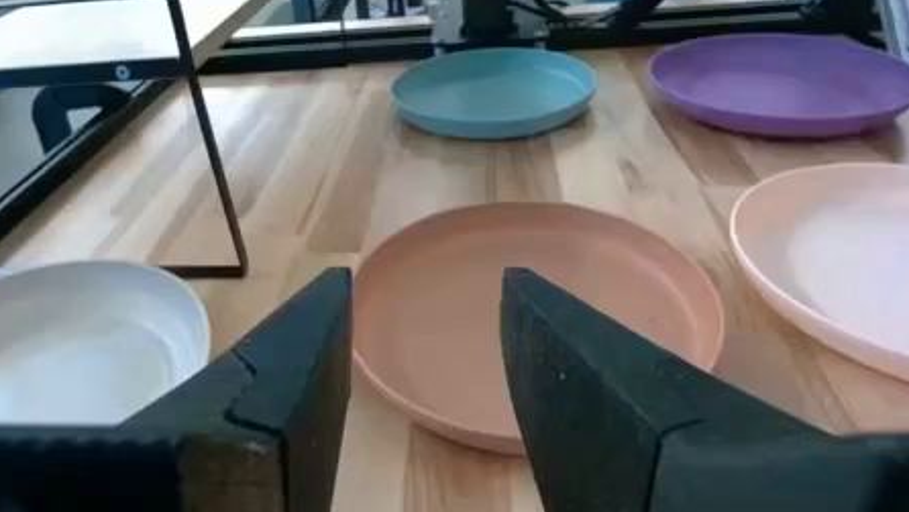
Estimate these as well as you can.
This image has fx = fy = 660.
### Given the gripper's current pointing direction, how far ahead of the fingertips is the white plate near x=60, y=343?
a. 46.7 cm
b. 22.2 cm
b.

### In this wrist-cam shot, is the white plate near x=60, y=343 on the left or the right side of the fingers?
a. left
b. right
a.

